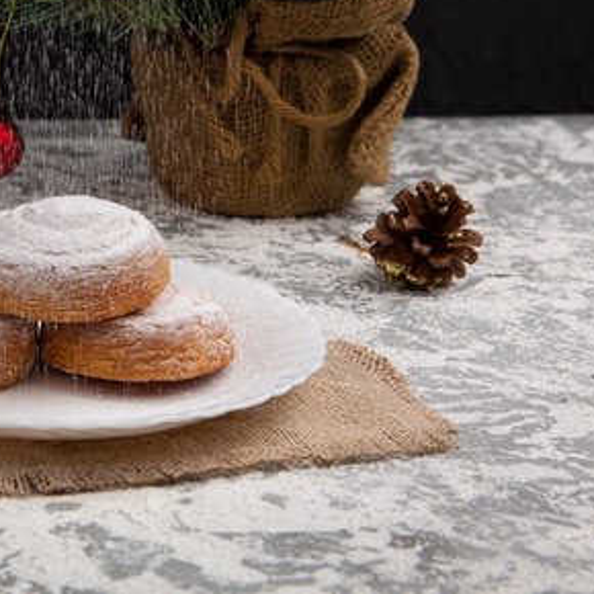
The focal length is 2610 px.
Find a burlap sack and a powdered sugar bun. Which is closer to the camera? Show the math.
Burlap sack: at (281, 101), depth ~ 135.3 cm
Powdered sugar bun: at (64, 261), depth ~ 109.7 cm
Compare the depths: 109.7 < 135.3
Closer to the camera: powdered sugar bun
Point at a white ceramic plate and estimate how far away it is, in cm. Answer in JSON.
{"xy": [56, 392], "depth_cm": 110.3}
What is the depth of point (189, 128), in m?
1.393
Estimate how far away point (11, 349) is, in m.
1.097
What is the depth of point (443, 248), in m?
1.278
